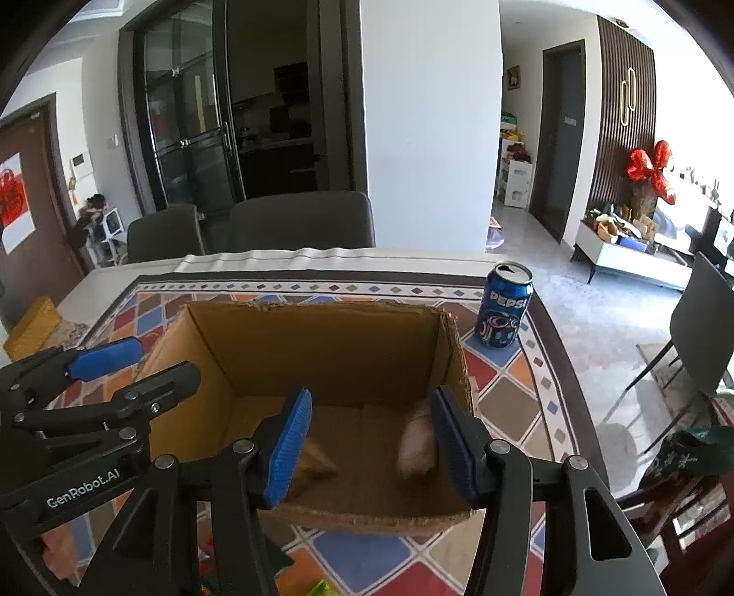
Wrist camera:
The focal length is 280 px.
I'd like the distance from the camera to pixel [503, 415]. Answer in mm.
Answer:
289
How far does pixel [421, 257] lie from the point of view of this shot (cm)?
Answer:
56.6
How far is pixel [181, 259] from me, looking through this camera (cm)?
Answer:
64.1
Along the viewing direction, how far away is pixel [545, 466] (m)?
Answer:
0.069
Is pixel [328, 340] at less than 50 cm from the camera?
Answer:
yes
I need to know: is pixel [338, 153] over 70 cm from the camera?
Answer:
yes
